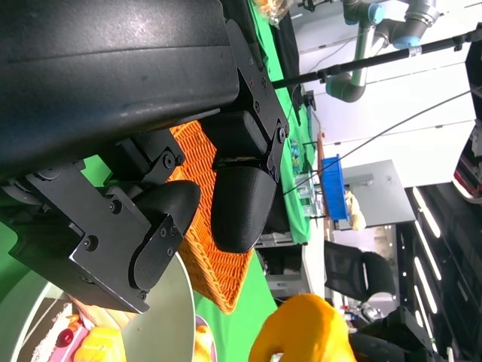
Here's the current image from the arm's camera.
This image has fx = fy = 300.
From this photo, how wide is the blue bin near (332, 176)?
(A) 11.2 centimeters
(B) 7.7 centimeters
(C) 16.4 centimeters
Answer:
(B)
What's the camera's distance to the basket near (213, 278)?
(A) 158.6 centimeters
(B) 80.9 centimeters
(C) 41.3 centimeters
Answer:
(C)
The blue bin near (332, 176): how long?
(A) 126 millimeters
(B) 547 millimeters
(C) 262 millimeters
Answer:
(C)
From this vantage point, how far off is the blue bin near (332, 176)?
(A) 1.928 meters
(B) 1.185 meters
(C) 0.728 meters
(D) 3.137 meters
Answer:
(B)
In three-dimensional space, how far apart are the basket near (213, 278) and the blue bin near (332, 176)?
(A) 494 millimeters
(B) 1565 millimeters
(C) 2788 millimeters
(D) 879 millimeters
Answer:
(D)
